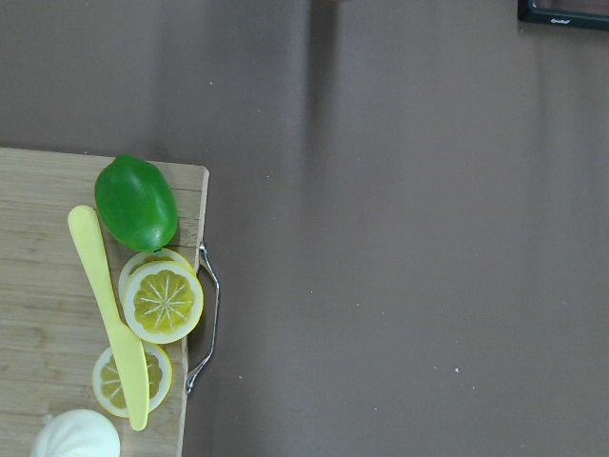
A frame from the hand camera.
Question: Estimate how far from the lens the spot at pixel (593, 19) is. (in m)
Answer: Roughly 0.376 meters.

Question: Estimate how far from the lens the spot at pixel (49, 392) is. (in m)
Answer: Roughly 0.331 meters.

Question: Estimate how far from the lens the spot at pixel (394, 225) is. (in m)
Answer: Roughly 0.366 meters.

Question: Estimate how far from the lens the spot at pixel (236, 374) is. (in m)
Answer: Roughly 0.351 meters.

